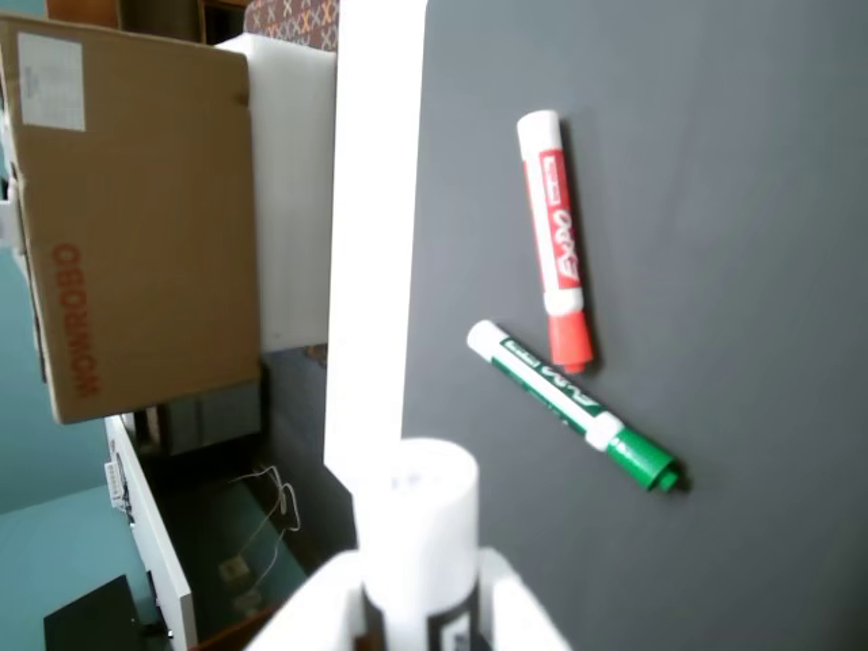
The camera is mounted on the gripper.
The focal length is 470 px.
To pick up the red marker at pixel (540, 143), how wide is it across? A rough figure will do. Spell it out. Eighteen millimetres.
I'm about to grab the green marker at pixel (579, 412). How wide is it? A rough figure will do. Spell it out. Sixteen millimetres.
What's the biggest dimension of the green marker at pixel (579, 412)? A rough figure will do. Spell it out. One hundred twenty-six millimetres.
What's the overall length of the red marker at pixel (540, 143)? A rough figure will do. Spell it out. One hundred twenty-seven millimetres.
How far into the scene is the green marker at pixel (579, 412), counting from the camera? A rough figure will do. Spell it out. Two hundred twenty-four millimetres.
